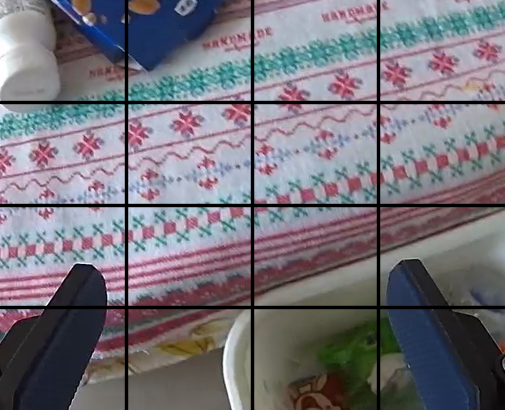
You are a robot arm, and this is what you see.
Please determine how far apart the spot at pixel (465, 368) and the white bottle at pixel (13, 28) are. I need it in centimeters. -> about 26.3 centimetres
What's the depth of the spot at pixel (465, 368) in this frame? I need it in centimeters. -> about 7.7 centimetres
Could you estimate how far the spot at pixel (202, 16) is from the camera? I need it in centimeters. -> about 24.6 centimetres
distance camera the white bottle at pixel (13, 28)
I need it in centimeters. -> about 22.6 centimetres
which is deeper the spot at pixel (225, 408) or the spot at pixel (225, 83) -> the spot at pixel (225, 408)
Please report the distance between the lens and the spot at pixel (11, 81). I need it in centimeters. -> about 22.3 centimetres
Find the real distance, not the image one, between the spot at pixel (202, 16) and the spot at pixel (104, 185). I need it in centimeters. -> about 10.9 centimetres
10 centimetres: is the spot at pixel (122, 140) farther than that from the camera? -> yes
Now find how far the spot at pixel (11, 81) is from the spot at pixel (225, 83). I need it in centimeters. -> about 11.8 centimetres
